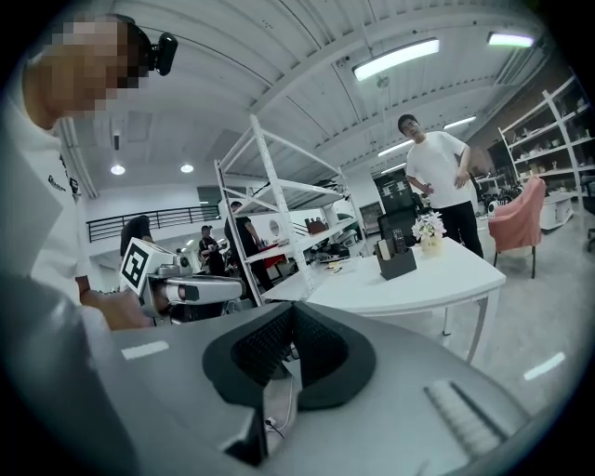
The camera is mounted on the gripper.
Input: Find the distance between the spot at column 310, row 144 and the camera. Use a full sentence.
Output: In this image, the depth of the spot at column 310, row 144 is roughly 290.6 centimeters.
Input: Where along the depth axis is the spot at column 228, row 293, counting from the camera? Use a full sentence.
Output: Along the camera's viewing axis, the spot at column 228, row 293 is 16.8 centimeters out.
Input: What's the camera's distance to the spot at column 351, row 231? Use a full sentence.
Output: The distance from the camera to the spot at column 351, row 231 is 220.3 centimeters.
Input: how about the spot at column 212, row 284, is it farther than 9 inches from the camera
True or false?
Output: false
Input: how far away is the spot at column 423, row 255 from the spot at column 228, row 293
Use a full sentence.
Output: The real-world distance between the spot at column 228, row 293 and the spot at column 423, row 255 is approximately 89.6 centimeters.
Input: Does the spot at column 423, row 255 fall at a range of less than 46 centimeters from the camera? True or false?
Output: false
